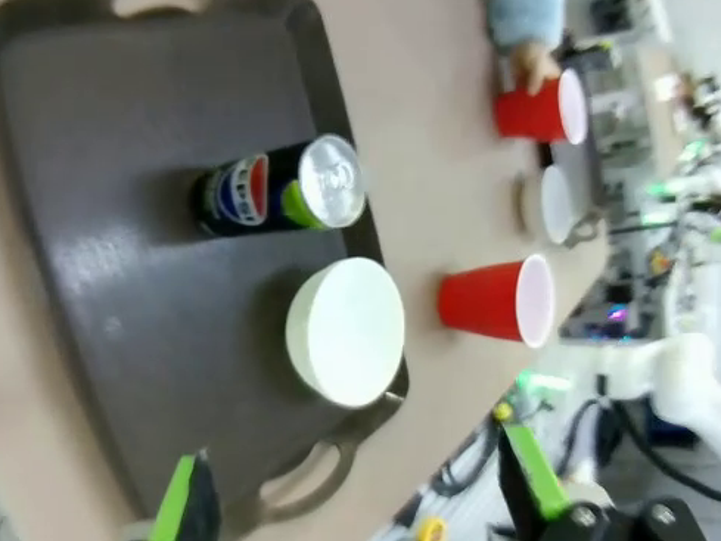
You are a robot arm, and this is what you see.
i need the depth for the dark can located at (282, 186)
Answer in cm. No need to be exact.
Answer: 28 centimeters.
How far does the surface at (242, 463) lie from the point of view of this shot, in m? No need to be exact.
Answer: Close to 0.38 meters.
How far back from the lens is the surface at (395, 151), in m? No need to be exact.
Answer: Roughly 0.54 meters from the viewpoint.
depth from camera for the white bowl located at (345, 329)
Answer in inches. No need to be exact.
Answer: 15 inches or so.
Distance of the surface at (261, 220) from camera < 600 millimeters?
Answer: Yes
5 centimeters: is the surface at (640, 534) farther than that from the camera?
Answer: Yes
